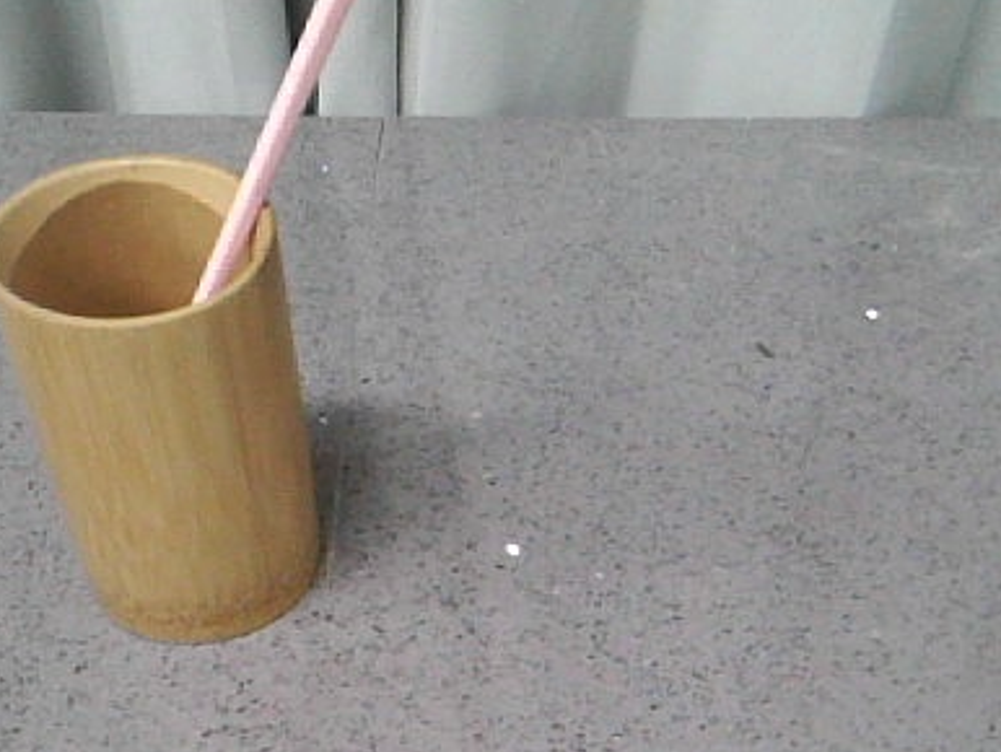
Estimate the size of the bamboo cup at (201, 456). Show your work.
Actual span: about 14.5 cm
Edges: (98, 162), (260, 625)
Span in the image = sqrt((260 - 98)^2 + (625 - 162)^2) = 491 px
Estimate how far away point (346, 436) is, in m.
0.477
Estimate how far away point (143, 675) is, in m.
0.399
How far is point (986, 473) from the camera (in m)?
0.468
